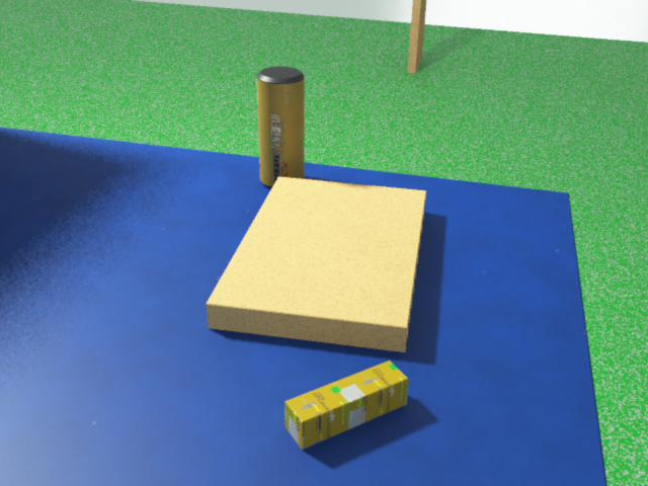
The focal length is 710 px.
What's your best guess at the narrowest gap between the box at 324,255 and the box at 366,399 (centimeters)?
4.2 cm
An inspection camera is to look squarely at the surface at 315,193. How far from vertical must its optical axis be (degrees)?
0°
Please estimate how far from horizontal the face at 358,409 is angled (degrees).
90°
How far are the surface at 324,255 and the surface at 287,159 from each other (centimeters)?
19.2 cm
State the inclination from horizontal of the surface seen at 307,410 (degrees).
0°
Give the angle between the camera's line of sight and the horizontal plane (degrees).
30°
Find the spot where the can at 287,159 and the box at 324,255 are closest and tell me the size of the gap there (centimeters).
1.5 cm
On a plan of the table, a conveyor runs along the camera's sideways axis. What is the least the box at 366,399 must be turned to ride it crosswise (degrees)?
59°
